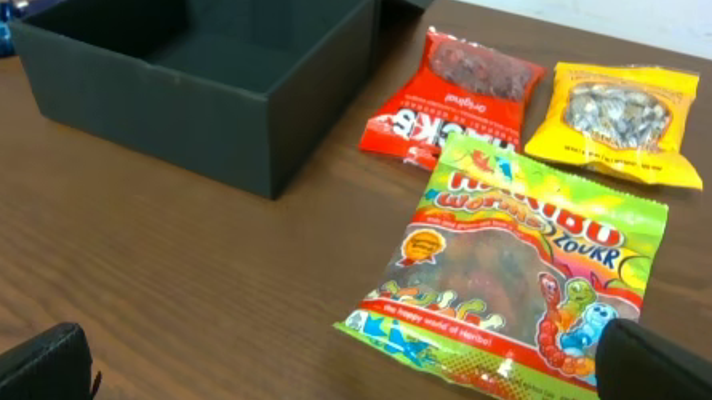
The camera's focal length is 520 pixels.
Q1. If you cut the photo in half but wanted to keep the part of the Haribo bag located at <516, 280>, which half would you keep, left or right?
A1. right

Q2. Should a rope on the Haribo bag located at <516, 280> be pulled rightwards to centre it in the frame?
A2. no

